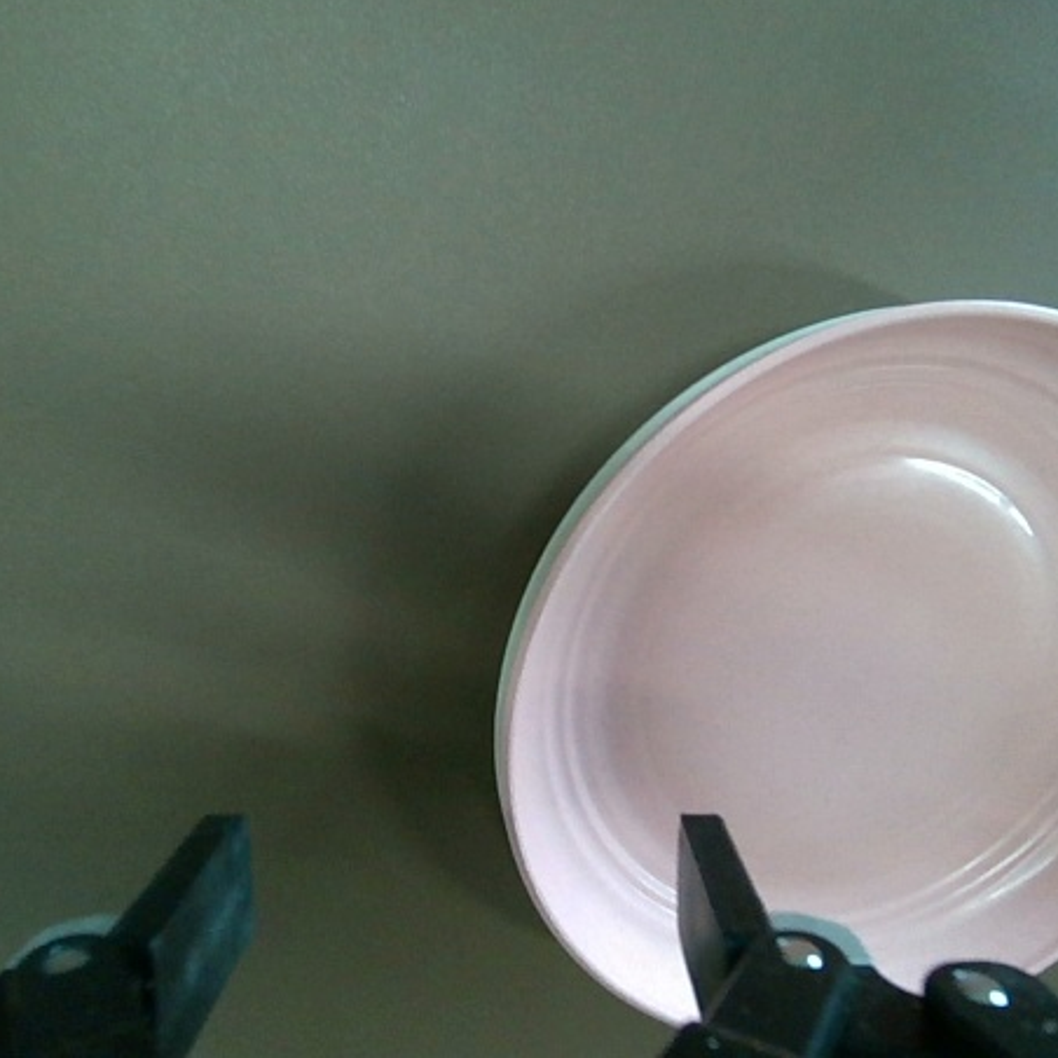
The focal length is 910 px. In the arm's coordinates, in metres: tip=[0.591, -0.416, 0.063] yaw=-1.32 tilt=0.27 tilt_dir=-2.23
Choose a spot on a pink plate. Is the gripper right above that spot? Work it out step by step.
Pink plate: at (904, 600)
Where the gripper would land: (434, 680)
Error right in the image ≈ 0.119 m
Error up in the image ≈ 0.015 m
Image right, in the arm's axes = (cos(yaw), sin(yaw)) = (cos(-1.32), sin(-1.32)) = (0.248, -0.969)
Image up, in the arm's axes = (-sin(yaw), cos(yaw)) = (0.969, 0.248)
Move = error right * image right + error up * image up = 0.119 * (0.248, -0.969) + 0.015 * (0.969, 0.248) = (0.044, -0.112) m
New position = tip + move = (0.591, -0.416) + (0.044, -0.112) = (0.635, -0.528) m
Length of the move = sqrt(0.044^2 + (-0.112)^2) = 0.120 m
Lined up (within 0.02 m)? 0.120 >= 0.02, so no
